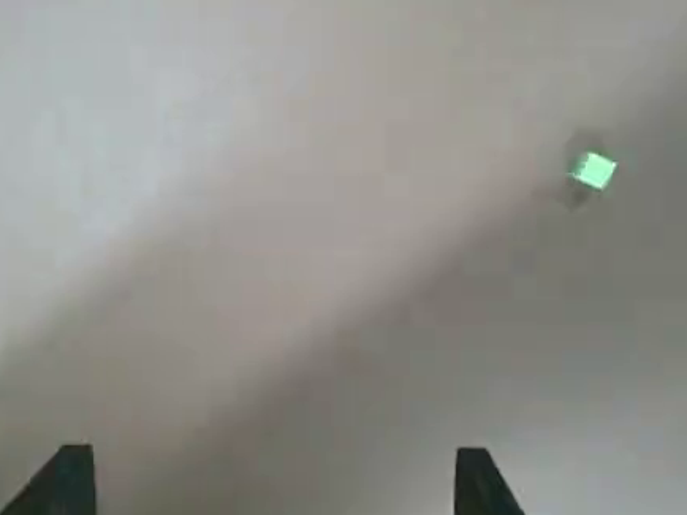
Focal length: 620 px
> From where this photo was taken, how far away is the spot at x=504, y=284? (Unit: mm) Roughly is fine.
approx. 484 millimetres
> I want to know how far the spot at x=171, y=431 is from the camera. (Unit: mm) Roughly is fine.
approx. 512 millimetres
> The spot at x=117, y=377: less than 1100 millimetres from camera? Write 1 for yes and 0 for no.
1
